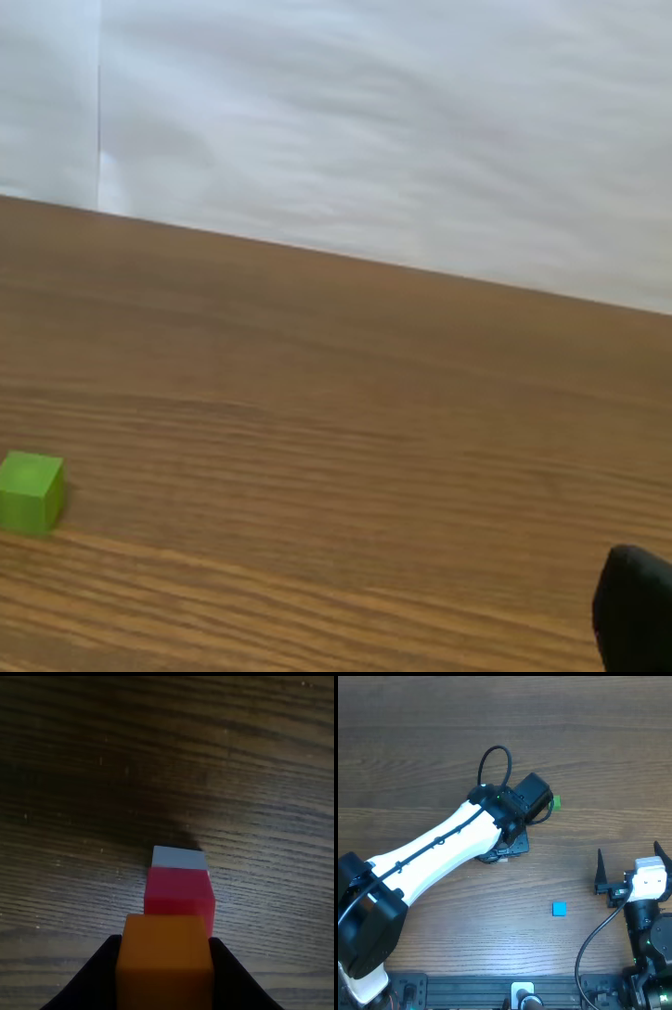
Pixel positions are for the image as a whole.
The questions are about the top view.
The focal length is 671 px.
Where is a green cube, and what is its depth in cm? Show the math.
Location: (25, 492)
Endpoints: (27, 454), (27, 533)
Span in pixels = 533 - 454 = 79 px
True span ~ 3.7 cm
Distance from the camera = focal length * true span / span in pixels = 671 * 3.7 / 79 = 31.4 cm
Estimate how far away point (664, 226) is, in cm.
59.0
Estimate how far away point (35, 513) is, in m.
0.306
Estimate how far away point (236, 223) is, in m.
0.637
